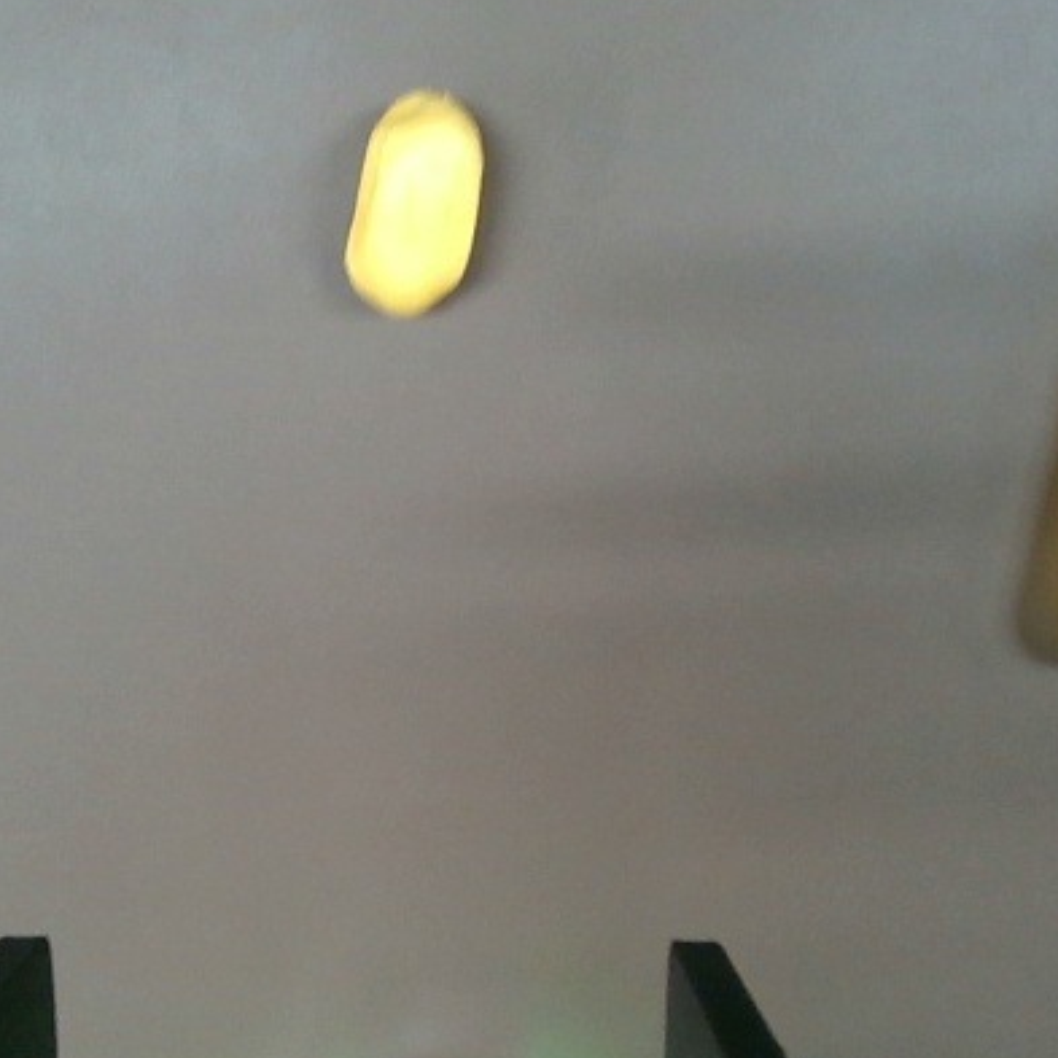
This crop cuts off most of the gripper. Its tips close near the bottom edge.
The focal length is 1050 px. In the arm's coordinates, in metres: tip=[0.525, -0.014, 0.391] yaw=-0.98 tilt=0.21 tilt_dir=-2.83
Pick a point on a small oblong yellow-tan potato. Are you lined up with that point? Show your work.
Small oblong yellow-tan potato: pixel (415, 211)
Spot straight below the gripper: (451, 513)
Offset right in the picture ≈ -0.010 m
Offset up in the picture ≈ 0.144 m
Picture right, in the arm's axes = (cos(yaw), sin(yaw)) = (cos(-0.98), sin(-0.98)) = (0.557, -0.830)
Picture up, in the arm's axes = (-sin(yaw), cos(yaw)) = (0.830, 0.557)
Move = offset right × picture right + offset up × picture up = -0.010 × (0.557, -0.830) + 0.144 × (0.830, 0.557) = (0.114, 0.089) m
Target = tip + move = (0.525, -0.014) + (0.114, 0.089) = (0.639, 0.075) m
Length of the move = √(0.114² + 0.089²) = 0.145 m
Lined up (within 0.02 m)? 0.145 ≥ 0.02, so no
